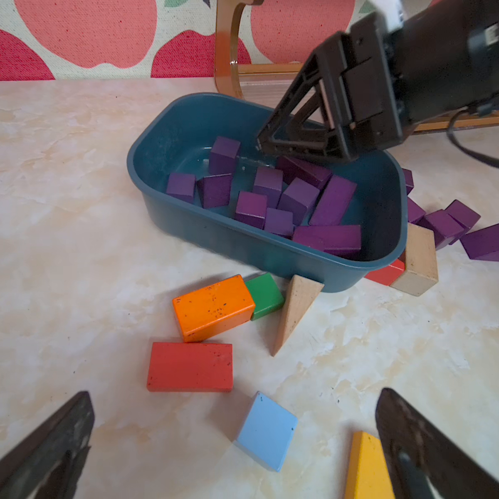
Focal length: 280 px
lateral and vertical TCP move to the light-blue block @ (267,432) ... Right 2.2 cm, then down 8.5 cm.
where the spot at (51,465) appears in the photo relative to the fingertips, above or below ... Below.
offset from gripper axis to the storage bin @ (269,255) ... Right 3.2 cm, then down 2.6 cm.
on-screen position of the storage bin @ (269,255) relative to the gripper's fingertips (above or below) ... Above.
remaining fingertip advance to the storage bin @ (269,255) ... 14.2 cm.
